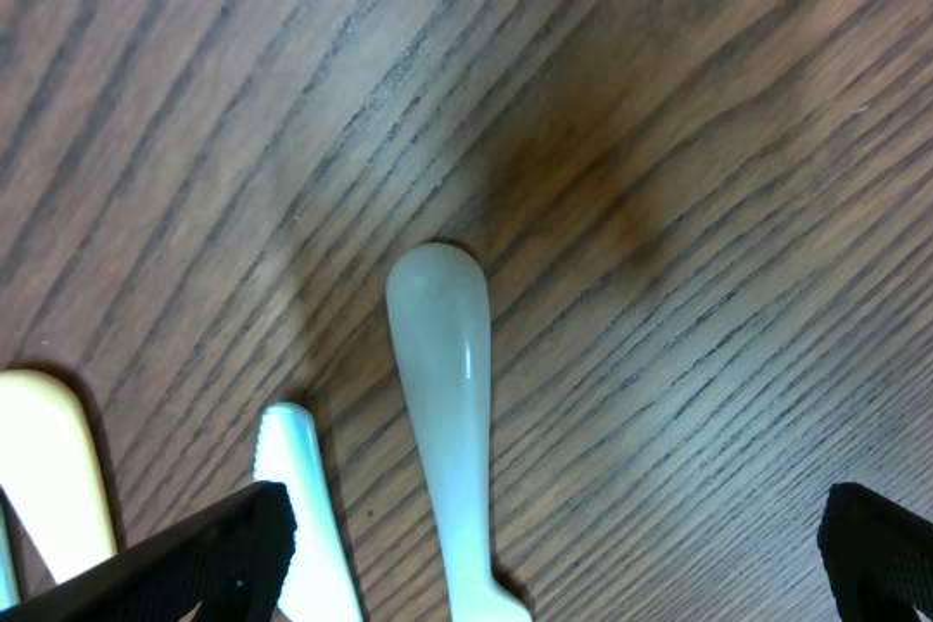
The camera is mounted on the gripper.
I'd like to know the vertical offset, gripper frame, from my fingers' line to the white plastic handle near column 439, row 318.
up: 1.6 cm
Estimate how far from the lens the white plastic handle near column 439, row 318 is.
(1) 12.7 cm
(2) 45.7 cm
(3) 24.1 cm
1
how far left or right do the fingers have to go to be in line with the white plastic handle near column 439, row 318
(1) right: 2.5 cm
(2) left: 2.5 cm
2
